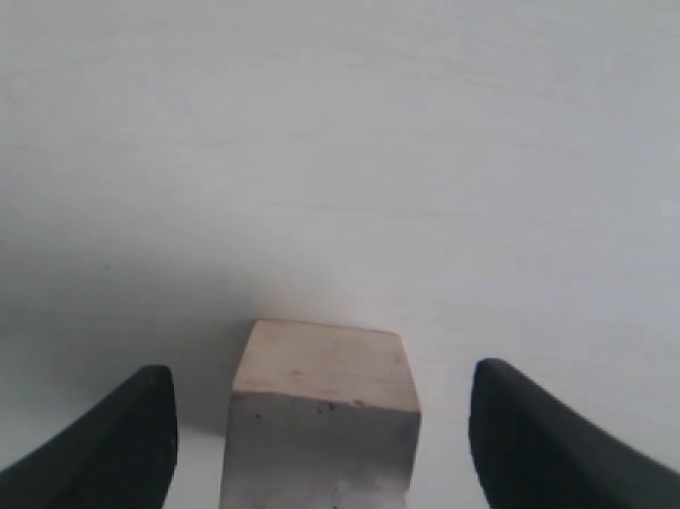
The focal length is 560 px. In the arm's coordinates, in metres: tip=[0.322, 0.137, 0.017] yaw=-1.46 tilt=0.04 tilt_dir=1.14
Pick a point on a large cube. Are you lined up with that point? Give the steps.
Large cube: at (322, 437)
Spot straight below the gripper: (324, 406)
Offset right in the picture: about 0.000 m
Offset up in the picture: about -0.003 m
Picture right, in the arm's axes = (cos(yaw), sin(yaw)) = (cos(-1.46), sin(-1.46)) = (0.111, -0.994)
Picture up, in the arm's axes = (-sin(yaw), cos(yaw)) = (0.994, 0.111)
Move = offset right * picture right + offset up * picture up = 0.000 * (0.111, -0.994) + (-0.003) * (0.994, 0.111) = (-0.003, 0.000) m
New position = tip + move = (0.322, 0.137) + (-0.003, 0.000) = (0.319, 0.137) m
Distance to move = sqrt((-0.003)^2 + 0.000^2) = 0.003 m
Lined up (within 0.02 m)? 0.003 < 0.02, so yes
